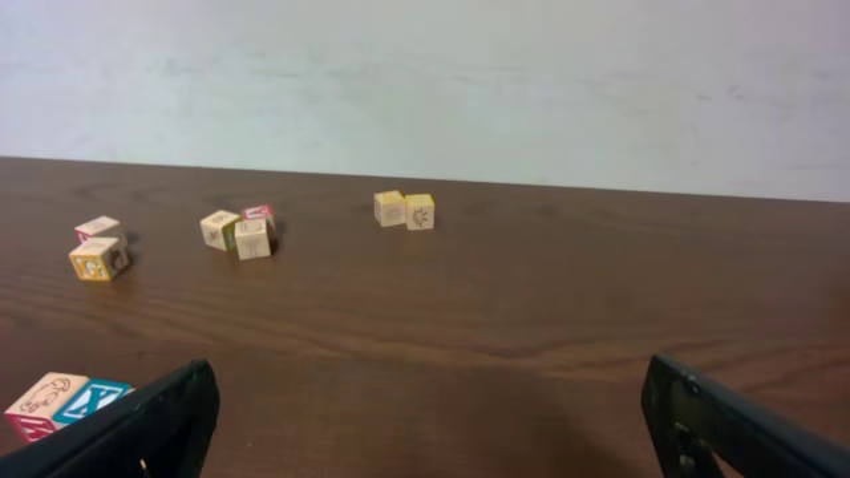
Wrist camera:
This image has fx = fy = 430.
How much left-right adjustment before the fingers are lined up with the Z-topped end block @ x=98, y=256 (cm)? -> left by 29.4 cm
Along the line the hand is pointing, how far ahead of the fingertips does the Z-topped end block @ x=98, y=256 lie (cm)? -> ~27.1 cm
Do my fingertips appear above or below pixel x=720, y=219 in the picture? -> below
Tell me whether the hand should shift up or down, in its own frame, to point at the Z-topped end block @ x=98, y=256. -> down
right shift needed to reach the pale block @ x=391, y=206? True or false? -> false
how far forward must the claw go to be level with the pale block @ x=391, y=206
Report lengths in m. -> ~0.382 m
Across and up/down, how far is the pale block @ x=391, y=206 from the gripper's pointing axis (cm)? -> left by 3.6 cm / down by 9.8 cm
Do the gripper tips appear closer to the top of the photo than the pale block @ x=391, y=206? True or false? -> false
